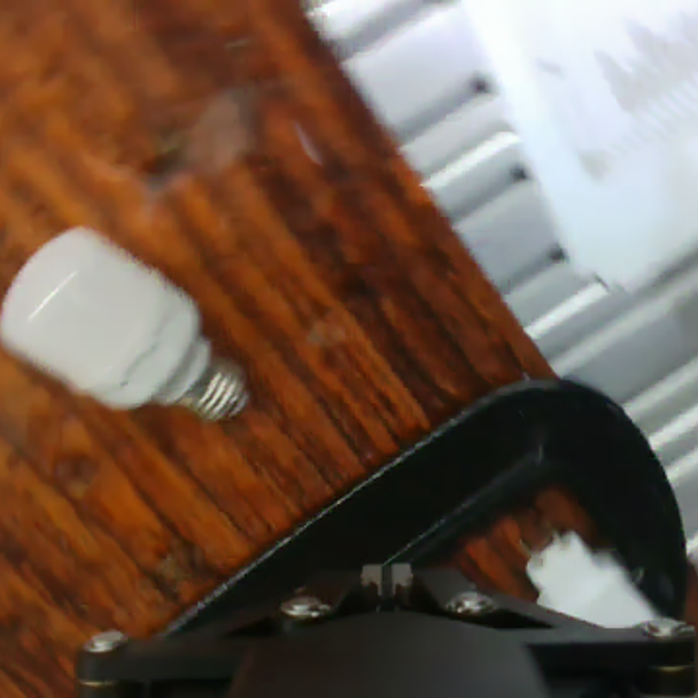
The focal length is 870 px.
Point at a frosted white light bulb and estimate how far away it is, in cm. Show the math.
Location: (99, 320)
Edge pixels: (19, 272), (243, 406)
Size in the image = √((243 - 19)² + (406 - 272)²) = 261 px
True size ≈ 9.8 cm
Distance = focal length · true size / size in the image = 870 · 9.8 / 261 = 32.7 cm
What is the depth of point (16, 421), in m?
0.357
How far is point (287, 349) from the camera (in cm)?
36.6
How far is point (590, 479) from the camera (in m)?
0.387
